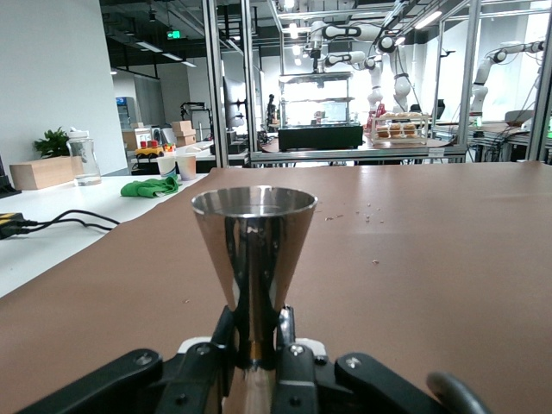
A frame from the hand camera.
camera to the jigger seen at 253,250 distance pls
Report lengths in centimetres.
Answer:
11.4 centimetres
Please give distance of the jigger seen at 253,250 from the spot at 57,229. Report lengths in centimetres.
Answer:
75.8 centimetres
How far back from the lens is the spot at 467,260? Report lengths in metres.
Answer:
0.456 metres
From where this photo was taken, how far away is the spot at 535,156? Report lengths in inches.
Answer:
47.0 inches
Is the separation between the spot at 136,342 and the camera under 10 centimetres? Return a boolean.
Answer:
false
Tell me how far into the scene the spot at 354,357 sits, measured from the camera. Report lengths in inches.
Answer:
4.4 inches
